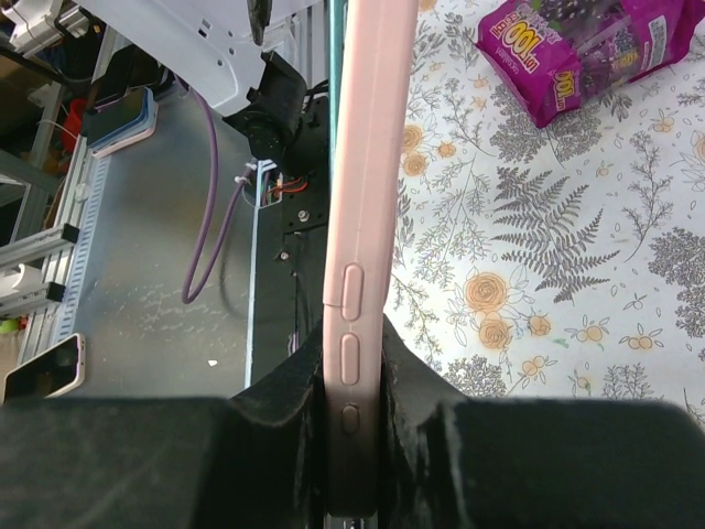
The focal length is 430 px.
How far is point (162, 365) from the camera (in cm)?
55.0
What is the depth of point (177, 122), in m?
0.734
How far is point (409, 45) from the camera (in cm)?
7.4
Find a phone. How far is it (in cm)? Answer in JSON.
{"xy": [52, 374], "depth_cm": 62.2}
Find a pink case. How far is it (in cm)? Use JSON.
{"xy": [380, 30], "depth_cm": 7.3}
